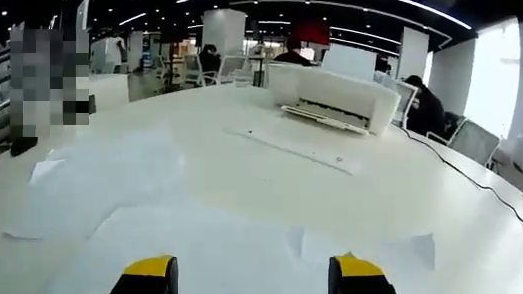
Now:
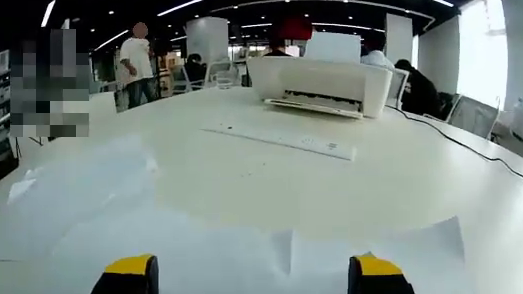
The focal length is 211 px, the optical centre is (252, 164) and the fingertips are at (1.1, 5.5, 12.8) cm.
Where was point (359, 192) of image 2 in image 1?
[359, 201]
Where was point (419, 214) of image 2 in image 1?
[407, 229]
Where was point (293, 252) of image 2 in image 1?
[303, 249]
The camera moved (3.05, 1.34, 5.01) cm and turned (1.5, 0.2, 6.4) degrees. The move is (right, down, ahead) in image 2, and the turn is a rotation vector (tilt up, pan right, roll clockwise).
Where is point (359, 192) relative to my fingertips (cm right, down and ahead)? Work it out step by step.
Same point in image 1: (359, 201)
Lens distortion: too large to triangulate
Depth: about 21.0 cm
Right of the camera: about 11.8 cm
Down from the camera: about 3.1 cm
From the fingertips = (right, down, depth) - fingertips = (11.8, 3.1, 21.0) - (1.1, 5.5, 12.8) = (10.7, -2.4, 8.2) cm
Is that point where the fingertips would close? no
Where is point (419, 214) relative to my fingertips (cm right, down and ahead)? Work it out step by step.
Same point in image 1: (407, 229)
Lens distortion: too large to triangulate
Depth: about 16.6 cm
Right of the camera: about 17.6 cm
Down from the camera: about 5.3 cm
From the fingertips = (right, down, depth) - fingertips = (17.6, 5.3, 16.6) - (1.1, 5.5, 12.8) = (16.5, -0.2, 3.8) cm
Is that point where the fingertips would close? no
